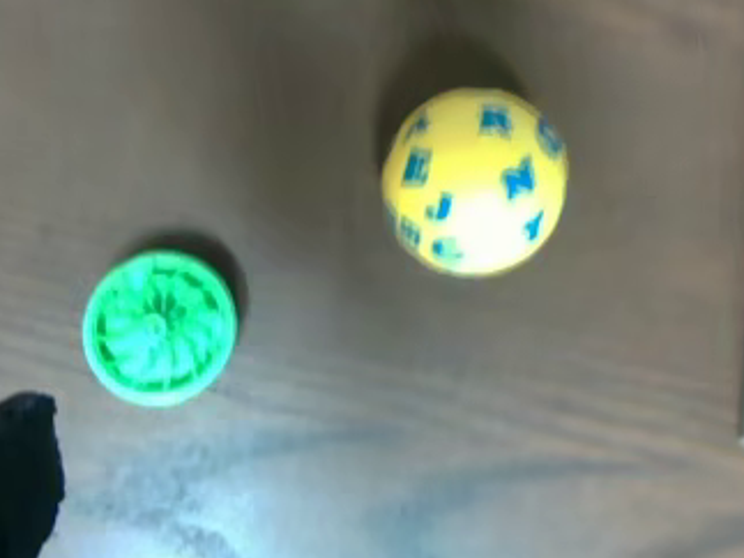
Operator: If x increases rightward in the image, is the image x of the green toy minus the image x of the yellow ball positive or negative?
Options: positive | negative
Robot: negative
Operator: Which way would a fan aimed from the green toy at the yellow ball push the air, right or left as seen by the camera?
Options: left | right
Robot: right
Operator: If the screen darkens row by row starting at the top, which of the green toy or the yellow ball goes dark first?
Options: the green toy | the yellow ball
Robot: the yellow ball
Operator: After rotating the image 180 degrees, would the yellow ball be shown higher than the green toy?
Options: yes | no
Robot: no
